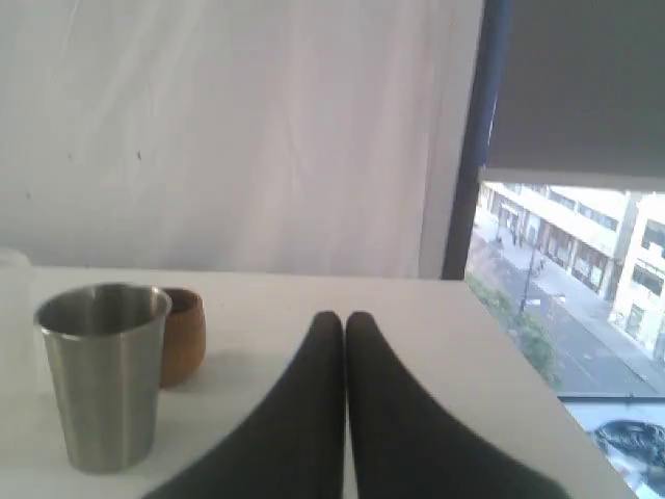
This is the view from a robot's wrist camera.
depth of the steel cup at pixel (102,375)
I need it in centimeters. 36.7 cm
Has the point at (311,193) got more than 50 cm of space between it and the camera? yes
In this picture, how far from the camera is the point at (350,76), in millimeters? 805 mm
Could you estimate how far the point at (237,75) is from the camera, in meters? 0.782 m
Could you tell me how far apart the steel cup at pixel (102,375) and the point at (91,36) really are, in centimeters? 56.6 cm
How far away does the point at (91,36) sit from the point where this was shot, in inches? 29.3 in
